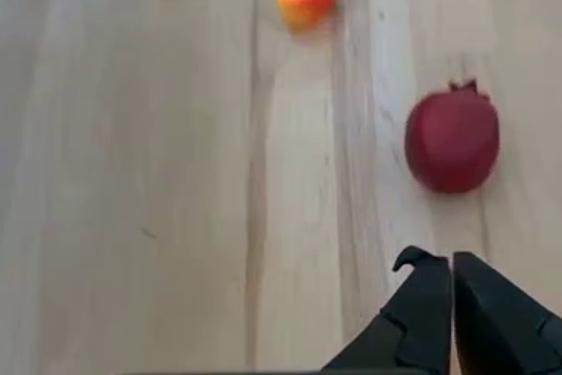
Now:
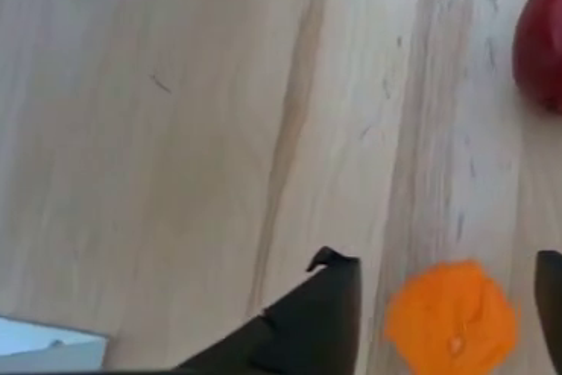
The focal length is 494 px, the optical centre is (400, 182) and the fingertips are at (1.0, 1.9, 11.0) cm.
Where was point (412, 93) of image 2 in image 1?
[342, 197]
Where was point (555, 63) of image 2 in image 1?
[431, 162]
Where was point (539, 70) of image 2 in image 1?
[424, 168]
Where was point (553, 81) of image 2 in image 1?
[434, 174]
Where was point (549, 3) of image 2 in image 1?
[419, 122]
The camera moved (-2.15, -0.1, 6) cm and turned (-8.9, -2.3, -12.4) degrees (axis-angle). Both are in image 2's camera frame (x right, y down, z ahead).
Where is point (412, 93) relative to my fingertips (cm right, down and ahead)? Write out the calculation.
Match in image 1: (342, 197)
Lens distortion: small
Without the rotation = (342, 197) rotated by (8.9, 2.3, 12.4) degrees = (368, 110)
Parallax in x = 368 - 412 = -44 px
Pixels from centre = 368 - 400 = -32 px
Depth = (focal length * move right - pixels from centre * move ahead) / parallax = (494 * (-2.15) - (-32) * 6) / (-44) = (-1062.1 - (-192)) / (-44) = -870.1 / (-44) = 19.8 cm
Right of the camera = (x - centre x) * depth / focal length = (412 - 400) * 19.8 / 494 = 0.5 cm
Down from the camera = (y - centre y) * depth / focal length = (93 - 182) * 19.8 / 494 = -3.6 cm
From the fingertips = (right, down, depth) - fingertips = (0.5, -3.6, 19.8) - (1.0, 1.9, 11.0) = (-0.5, -5.5, 8.8) cm
Between the fingers? no
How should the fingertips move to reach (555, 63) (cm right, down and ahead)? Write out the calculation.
Match in image 1: (431, 162)
Lens distortion: small
Without the rotation = (431, 162) rotated by (8.9, 2.3, 12.4) degrees = (464, 94)
Parallax in x = 464 - 555 = -91 px
Pixels from centre = 464 - 400 = 64 px
Depth = (focal length * move right - pixels from centre * move ahead) / parallax = (494 * (-2.15) - 64 * 6) / (-91) = (-1062.1 - 384) / (-91) = -1446.1 / (-91) = 15.9 cm
Right of the camera = (x - centre x) * depth / focal length = (555 - 400) * 15.9 / 494 = 5.0 cm
Down from the camera = (y - centre y) * depth / focal length = (63 - 182) * 15.9 / 494 = -3.8 cm
From the fingertips = (right, down, depth) - fingertips = (5.0, -3.8, 15.9) - (1.0, 1.9, 11.0) = (4.0, -5.7, 4.9) cm
Between the fingers? no
